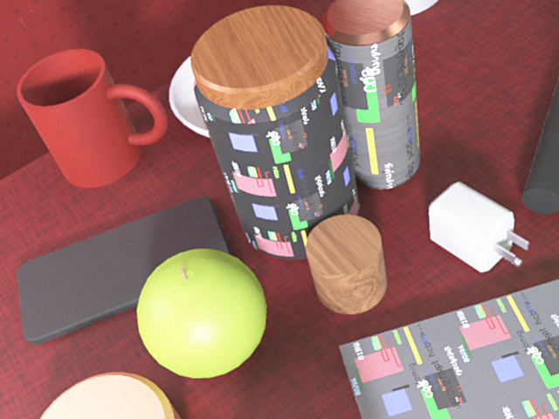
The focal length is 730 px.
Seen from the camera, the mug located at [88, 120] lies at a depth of 53 centimeters.
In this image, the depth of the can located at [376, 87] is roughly 45 centimeters.
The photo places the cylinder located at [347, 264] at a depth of 43 centimeters.
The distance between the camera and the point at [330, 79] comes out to 41 centimeters.
